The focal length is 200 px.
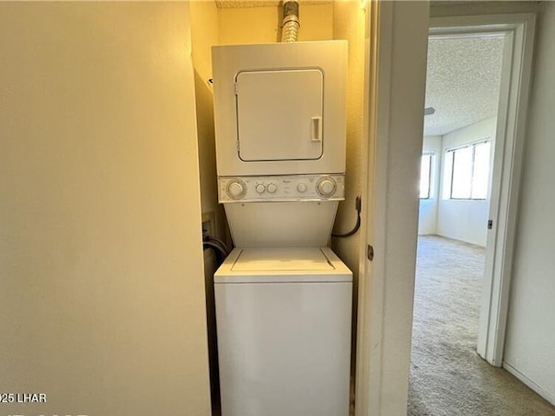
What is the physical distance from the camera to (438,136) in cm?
645

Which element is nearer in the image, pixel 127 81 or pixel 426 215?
pixel 127 81

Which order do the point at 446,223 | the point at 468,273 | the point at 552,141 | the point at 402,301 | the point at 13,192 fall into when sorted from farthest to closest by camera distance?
the point at 446,223
the point at 468,273
the point at 552,141
the point at 402,301
the point at 13,192

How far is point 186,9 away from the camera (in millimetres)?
821

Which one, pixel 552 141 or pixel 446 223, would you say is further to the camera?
pixel 446 223

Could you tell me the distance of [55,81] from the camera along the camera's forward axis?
627 millimetres

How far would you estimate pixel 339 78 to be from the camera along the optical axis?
3.67 feet

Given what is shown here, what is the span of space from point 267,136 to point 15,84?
3.03ft

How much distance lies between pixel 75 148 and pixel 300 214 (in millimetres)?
1087

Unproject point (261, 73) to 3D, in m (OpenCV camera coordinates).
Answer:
(-0.09, -0.73, 1.10)

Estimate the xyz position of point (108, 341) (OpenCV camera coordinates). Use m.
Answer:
(-0.64, 0.51, 0.75)

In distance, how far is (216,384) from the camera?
1.34 m

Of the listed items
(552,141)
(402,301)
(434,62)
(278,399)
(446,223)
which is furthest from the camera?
(446,223)

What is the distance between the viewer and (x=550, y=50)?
4.48 ft

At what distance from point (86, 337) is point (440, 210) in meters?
8.32

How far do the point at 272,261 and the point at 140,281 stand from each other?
0.65 m

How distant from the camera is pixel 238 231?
1400 mm

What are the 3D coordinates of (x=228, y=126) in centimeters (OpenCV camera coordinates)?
(-28, -46, 114)

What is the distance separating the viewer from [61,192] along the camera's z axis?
2.15 ft

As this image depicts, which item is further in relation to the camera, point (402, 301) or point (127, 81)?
point (402, 301)

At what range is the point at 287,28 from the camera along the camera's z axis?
1.42 metres

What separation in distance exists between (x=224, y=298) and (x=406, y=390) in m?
0.92

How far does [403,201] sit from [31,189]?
1.32 meters
